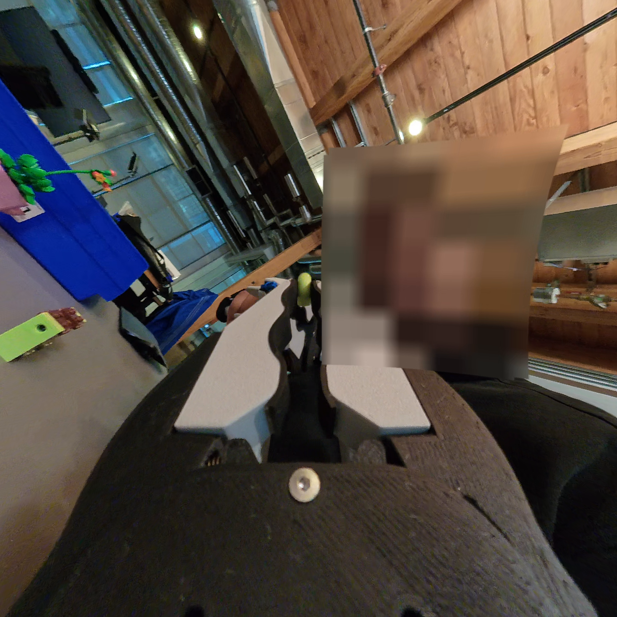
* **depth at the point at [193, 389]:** 74 mm
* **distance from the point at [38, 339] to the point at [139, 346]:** 314 mm
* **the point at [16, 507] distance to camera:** 109 mm
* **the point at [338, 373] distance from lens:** 79 mm
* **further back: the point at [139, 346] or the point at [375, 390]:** the point at [139, 346]
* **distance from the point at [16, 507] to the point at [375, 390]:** 159 mm
